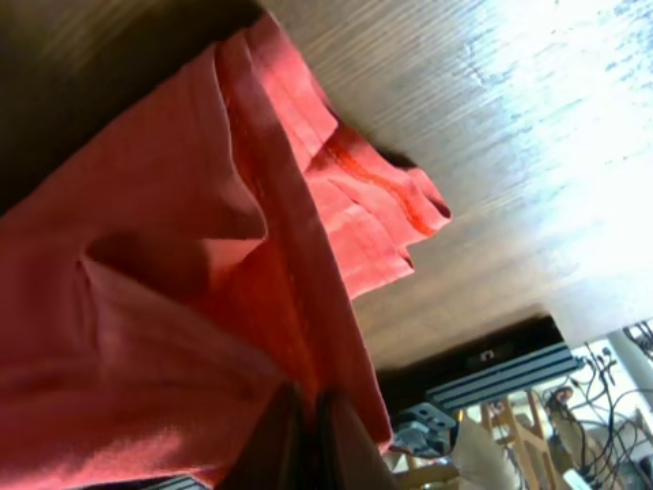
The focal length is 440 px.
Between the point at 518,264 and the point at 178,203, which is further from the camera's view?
the point at 518,264

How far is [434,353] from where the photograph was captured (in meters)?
0.328

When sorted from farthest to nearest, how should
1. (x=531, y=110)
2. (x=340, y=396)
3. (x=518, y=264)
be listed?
(x=518, y=264) > (x=531, y=110) > (x=340, y=396)

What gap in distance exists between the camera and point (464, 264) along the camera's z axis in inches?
9.97

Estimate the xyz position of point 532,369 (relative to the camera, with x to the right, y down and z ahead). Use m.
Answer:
(0.148, 0.089, 0.322)

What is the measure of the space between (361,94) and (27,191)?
0.143m

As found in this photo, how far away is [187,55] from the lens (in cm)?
14.8

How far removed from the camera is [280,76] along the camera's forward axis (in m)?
0.146

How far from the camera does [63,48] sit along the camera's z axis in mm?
140

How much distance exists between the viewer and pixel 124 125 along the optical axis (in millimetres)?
150

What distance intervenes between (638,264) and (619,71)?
14.9cm

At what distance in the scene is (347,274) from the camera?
0.222m

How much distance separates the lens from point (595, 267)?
272 millimetres

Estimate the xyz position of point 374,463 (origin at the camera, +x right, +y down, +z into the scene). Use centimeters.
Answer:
(0.7, 3.0, 6.1)

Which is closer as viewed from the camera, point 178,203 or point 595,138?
point 178,203

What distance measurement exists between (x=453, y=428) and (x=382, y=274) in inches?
7.58

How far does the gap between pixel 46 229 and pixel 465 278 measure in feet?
0.707

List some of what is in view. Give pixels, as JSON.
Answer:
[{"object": "cloth", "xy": [150, 287]}]
